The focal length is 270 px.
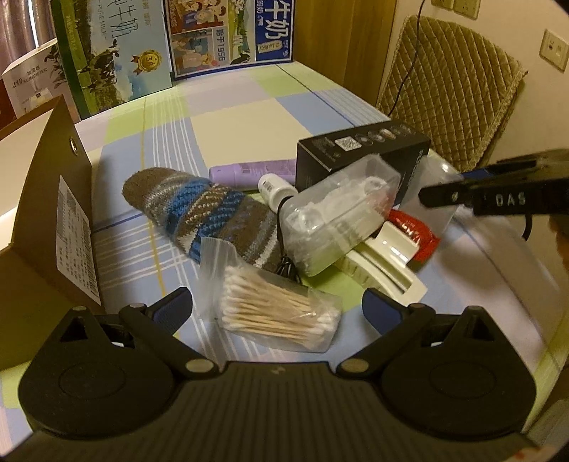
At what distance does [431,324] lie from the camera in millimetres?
78

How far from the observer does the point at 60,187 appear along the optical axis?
6.50 inches

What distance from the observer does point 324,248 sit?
165 millimetres

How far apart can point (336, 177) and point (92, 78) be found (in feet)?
1.602

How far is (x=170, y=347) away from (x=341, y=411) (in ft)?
0.165

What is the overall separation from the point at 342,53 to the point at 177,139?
0.668 metres

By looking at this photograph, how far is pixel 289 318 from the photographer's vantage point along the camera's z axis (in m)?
0.152

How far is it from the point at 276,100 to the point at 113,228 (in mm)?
319

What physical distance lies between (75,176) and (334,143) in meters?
0.256

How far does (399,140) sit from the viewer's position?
0.207 metres

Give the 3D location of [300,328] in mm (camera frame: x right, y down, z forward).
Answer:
(13, 63, 152)

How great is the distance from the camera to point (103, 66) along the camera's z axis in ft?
1.123

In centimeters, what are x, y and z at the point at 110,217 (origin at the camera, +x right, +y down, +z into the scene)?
(-17.9, -0.8, 24.4)

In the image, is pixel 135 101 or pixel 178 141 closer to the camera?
pixel 178 141

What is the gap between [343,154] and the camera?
0.188 metres

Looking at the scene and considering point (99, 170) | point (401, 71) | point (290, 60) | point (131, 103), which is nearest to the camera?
point (99, 170)

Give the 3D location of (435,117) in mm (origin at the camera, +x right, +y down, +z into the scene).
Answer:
(481, -329, 655)

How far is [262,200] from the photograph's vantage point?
0.858ft

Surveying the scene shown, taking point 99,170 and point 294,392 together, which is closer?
point 294,392

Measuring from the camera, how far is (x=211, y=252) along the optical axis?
0.499 ft

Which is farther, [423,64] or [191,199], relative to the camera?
[423,64]

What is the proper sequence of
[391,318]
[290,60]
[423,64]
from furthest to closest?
1. [423,64]
2. [290,60]
3. [391,318]

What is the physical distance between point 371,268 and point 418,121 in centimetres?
75.2
